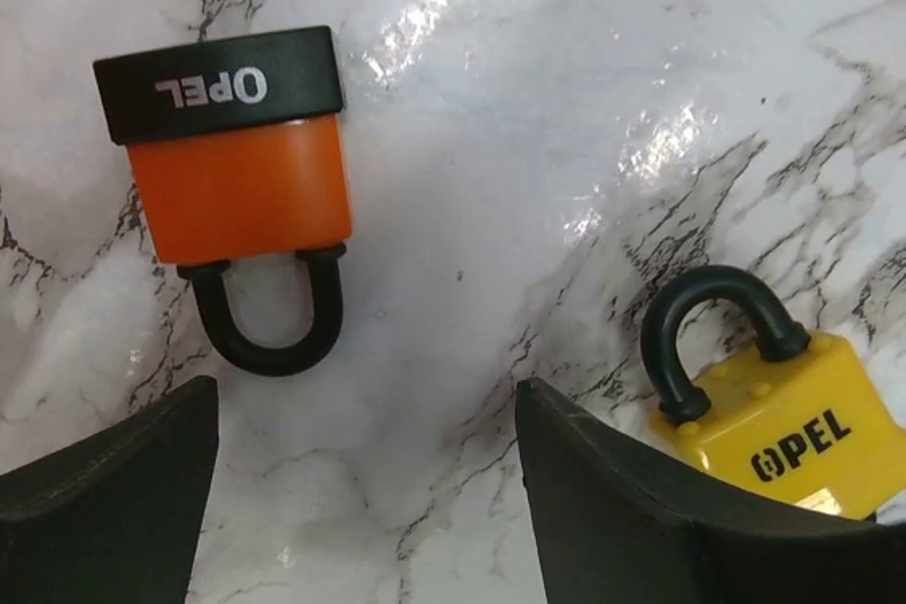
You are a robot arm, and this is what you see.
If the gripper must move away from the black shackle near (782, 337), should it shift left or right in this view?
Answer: Left
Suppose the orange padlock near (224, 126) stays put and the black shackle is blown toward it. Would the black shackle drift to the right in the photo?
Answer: No
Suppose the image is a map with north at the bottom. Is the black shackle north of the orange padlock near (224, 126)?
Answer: Yes
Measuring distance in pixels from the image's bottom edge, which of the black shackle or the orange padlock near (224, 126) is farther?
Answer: The orange padlock
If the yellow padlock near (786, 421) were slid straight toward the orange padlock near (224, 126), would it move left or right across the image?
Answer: Left
